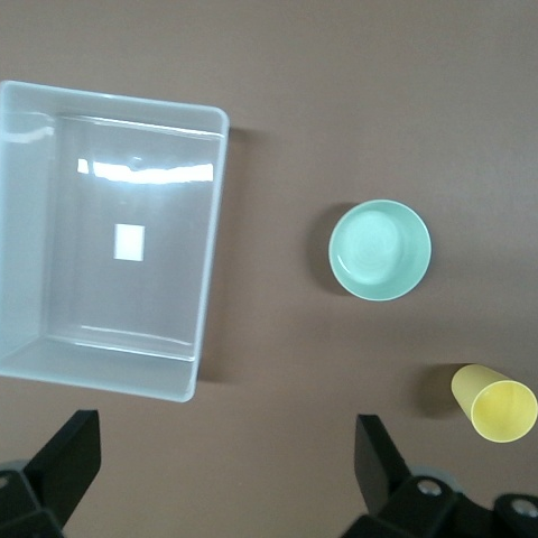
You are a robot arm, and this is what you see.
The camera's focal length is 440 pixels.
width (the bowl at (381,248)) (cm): 12.1
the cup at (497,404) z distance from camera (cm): 54.3
